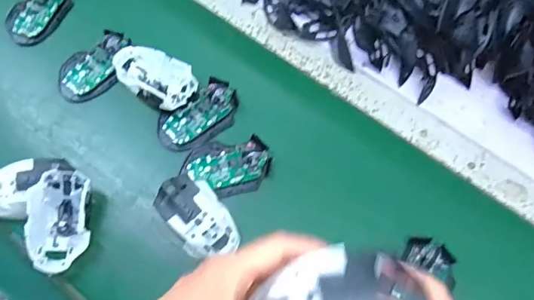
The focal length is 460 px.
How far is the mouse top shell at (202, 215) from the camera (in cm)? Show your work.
Opposite edges: (170, 178), (225, 253)
Actual span ≈ 11.1 cm
Span in pixels = √((225 - 170)² + (253 - 178)²) = 93 px
Distance from the camera = focal length × actual span / span in pixels = 460 × 11.1 / 93 = 54.9 cm
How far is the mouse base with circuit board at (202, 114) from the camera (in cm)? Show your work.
Opposite edges: (161, 143), (235, 89)
Actual span ≈ 12.1 cm
Span in pixels = √((235 - 161)² + (143 - 89)²) = 92 px
Distance from the camera = focal length × actual span / span in pixels = 460 × 12.1 / 92 = 60.5 cm
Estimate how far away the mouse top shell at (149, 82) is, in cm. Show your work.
Opposite edges: (112, 57), (192, 96)
Actual span ≈ 11.8 cm
Span in pixels = √((192 - 112)² + (96 - 57)²) = 89 px
Distance from the camera = focal length × actual span / span in pixels = 460 × 11.8 / 89 = 61.0 cm
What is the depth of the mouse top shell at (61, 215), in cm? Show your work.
Opposite edges: (56, 169), (55, 274)
Actual span ≈ 12.3 cm
Span in pixels = √((56 - 55)² + (274 - 169)²) = 105 px
Distance from the camera = focal length × actual span / span in pixels = 460 × 12.3 / 105 = 53.9 cm
